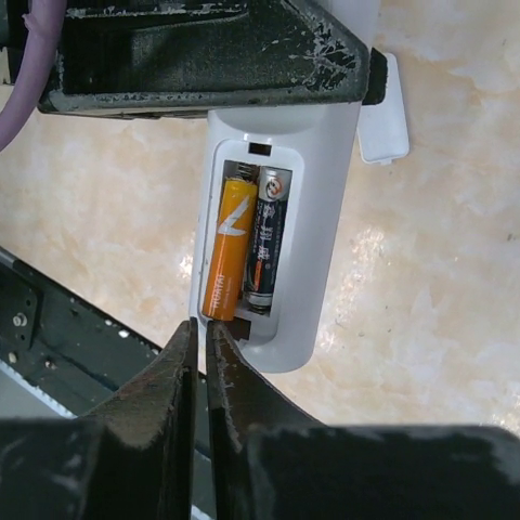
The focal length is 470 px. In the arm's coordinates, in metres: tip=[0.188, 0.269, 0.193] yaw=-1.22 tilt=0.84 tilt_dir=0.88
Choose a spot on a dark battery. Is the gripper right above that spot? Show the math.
Dark battery: at (273, 178)
Where the gripper would land: (341, 253)
Gap right in the picture ~ 0.021 m, after correcting for the viewing angle (in raw pixels, the point is left of the landing spot)
Gap up in the picture ~ 0.047 m
Picture right, in the arm's axes = (cos(yaw), sin(yaw)) = (cos(-1.22), sin(-1.22)) = (0.344, -0.939)
Picture up, in the arm's axes = (-sin(yaw), cos(yaw)) = (0.939, 0.344)
Move = gap right * picture right + gap up * picture up = 0.021 * (0.344, -0.939) + 0.047 * (0.939, 0.344) = (0.051, -0.004) m
New position = tip + move = (0.188, 0.269) + (0.051, -0.004) = (0.239, 0.265) m
Length of the move = sqrt(0.051**2 + (-0.004)**2) = 0.051 m
Lined up (within 0.02 m)? 0.051 >= 0.02, so no
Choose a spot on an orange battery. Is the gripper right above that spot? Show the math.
Orange battery: at (238, 200)
Where the gripper would land: (341, 253)
Gap right in the picture ~ 0.013 m, after correcting for the viewing angle (in raw pixels, the point is left of the landing spot)
Gap up in the picture ~ 0.040 m
Picture right, in the arm's axes = (cos(yaw), sin(yaw)) = (cos(-1.22), sin(-1.22)) = (0.344, -0.939)
Picture up, in the arm's axes = (-sin(yaw), cos(yaw)) = (0.939, 0.344)
Move = gap right * picture right + gap up * picture up = 0.013 * (0.344, -0.939) + 0.040 * (0.939, 0.344) = (0.042, 0.002) m
New position = tip + move = (0.188, 0.269) + (0.042, 0.002) = (0.230, 0.271) m
Length of the move = sqrt(0.042**2 + 0.002**2) = 0.042 m
Lined up (within 0.02 m)? 0.042 >= 0.02, so no
